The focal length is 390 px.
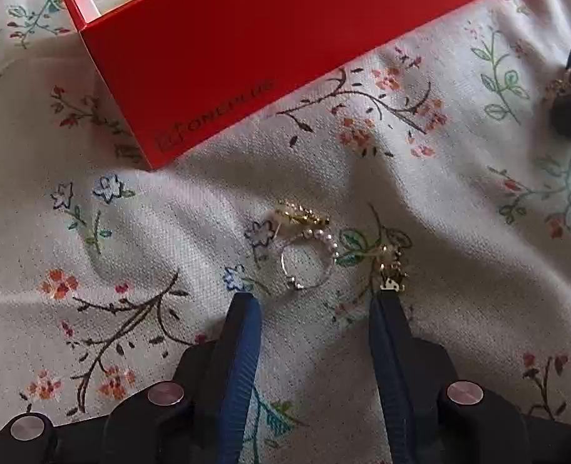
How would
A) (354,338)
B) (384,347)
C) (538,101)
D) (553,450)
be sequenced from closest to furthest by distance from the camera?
(553,450)
(384,347)
(354,338)
(538,101)

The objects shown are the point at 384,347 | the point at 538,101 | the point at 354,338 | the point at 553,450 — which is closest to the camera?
the point at 553,450

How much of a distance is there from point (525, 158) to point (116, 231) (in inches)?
5.14

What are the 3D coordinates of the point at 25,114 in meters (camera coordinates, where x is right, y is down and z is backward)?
(-0.099, -0.041, -0.150)

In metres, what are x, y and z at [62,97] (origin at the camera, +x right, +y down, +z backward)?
(-0.084, -0.048, -0.151)

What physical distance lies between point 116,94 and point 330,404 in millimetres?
96

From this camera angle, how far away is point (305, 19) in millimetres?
125

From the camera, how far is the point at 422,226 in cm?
12.7

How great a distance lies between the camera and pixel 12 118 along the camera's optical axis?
149 mm

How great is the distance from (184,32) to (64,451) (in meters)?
0.099

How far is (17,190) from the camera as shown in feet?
0.450

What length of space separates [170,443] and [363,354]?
5.9 centimetres

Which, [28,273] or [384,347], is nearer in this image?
[384,347]

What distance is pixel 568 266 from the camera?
0.379 feet

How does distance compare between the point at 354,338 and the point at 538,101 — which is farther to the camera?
the point at 538,101

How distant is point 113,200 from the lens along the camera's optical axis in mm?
133

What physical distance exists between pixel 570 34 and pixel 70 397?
0.223 m

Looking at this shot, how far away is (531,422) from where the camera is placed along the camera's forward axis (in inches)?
2.72

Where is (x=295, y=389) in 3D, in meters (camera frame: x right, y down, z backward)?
(0.002, 0.040, -0.113)

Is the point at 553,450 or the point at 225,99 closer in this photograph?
the point at 553,450

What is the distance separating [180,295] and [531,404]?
0.099m

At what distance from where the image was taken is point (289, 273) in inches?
4.95

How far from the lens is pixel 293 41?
12.9 cm
